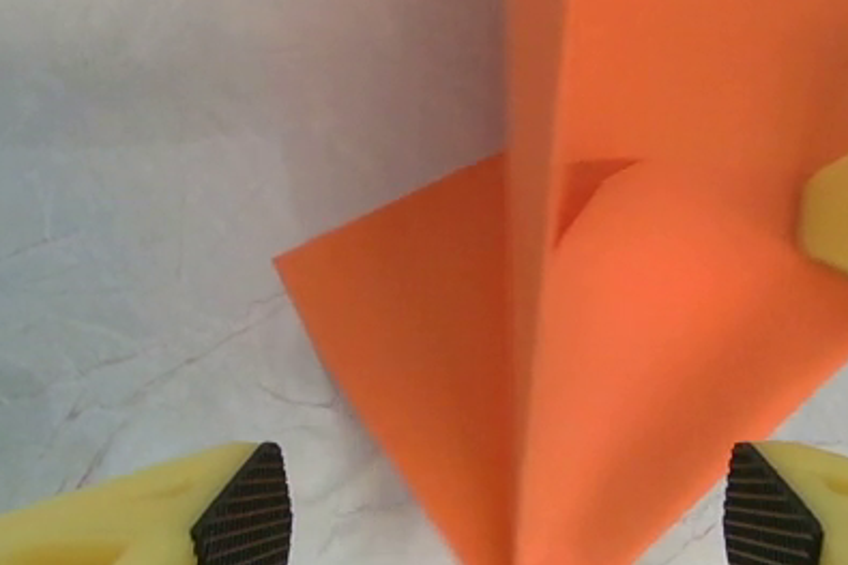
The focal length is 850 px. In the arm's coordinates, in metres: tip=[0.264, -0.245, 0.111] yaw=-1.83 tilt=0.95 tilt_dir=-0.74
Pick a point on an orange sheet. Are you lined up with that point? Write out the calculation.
Orange sheet: pixel (604, 381)
Spot straight below the gripper: (250, 483)
Error right in the image ≈ 0.045 m
Error up in the image ≈ 0.017 m
Image right, in the arm's axes = (cos(yaw), sin(yaw)) = (cos(-1.83), sin(-1.83)) = (-0.256, -0.967)
Image up, in the arm's axes = (-sin(yaw), cos(yaw)) = (0.967, -0.256)
Move = error right × image right + error up × image up = 0.045 × (-0.256, -0.967) + 0.017 × (0.967, -0.256) = (0.005, -0.048) m
Target = tip + move = (0.264, -0.245) + (0.005, -0.048) = (0.269, -0.293) m
Distance to move = √(0.005² + (-0.048)²) = 0.048 m
Lined up (within 0.02 m)? 0.048 ≥ 0.02, so no
